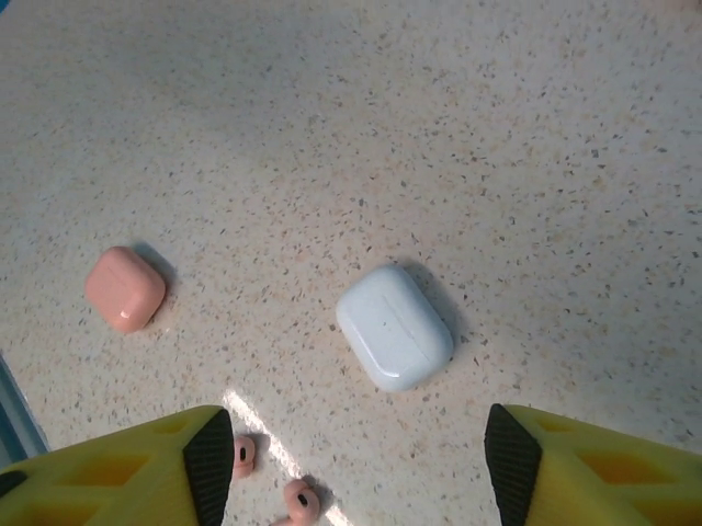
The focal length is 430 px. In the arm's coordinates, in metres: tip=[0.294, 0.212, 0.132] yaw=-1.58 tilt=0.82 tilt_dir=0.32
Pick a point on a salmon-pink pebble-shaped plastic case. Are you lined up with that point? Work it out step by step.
Salmon-pink pebble-shaped plastic case: pixel (125, 289)
Going straight down, the gripper lands at: (444, 412)
Gap right in the picture ~ -0.192 m
Gap up in the picture ~ 0.075 m
Picture right, in the arm's axes = (cos(yaw), sin(yaw)) = (cos(-1.58), sin(-1.58)) = (-0.009, -1.000)
Picture up, in the arm's axes = (-sin(yaw), cos(yaw)) = (1.000, -0.009)
Move = gap right * picture right + gap up * picture up = -0.192 * (-0.009, -1.000) + 0.075 * (1.000, -0.009) = (0.077, 0.191) m
Target = tip + move = (0.294, 0.212) + (0.077, 0.191) = (0.371, 0.403) m
Distance to move = sqrt(0.077**2 + 0.191**2) = 0.206 m
Lined up (within 0.02 m)? 0.206 >= 0.02, so no
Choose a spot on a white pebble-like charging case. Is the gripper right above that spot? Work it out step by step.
White pebble-like charging case: pixel (396, 333)
Going straight down, the gripper lands at: (444, 412)
Gap right in the picture ~ -0.017 m
Gap up in the picture ~ 0.037 m
Picture right, in the arm's axes = (cos(yaw), sin(yaw)) = (cos(-1.58), sin(-1.58)) = (-0.009, -1.000)
Picture up, in the arm's axes = (-sin(yaw), cos(yaw)) = (1.000, -0.009)
Move = gap right * picture right + gap up * picture up = -0.017 * (-0.009, -1.000) + 0.037 * (1.000, -0.009) = (0.037, 0.017) m
Target = tip + move = (0.294, 0.212) + (0.037, 0.017) = (0.331, 0.229) m
Distance to move = sqrt(0.037**2 + 0.017**2) = 0.041 m
Lined up (within 0.02 m)? 0.041 >= 0.02, so no
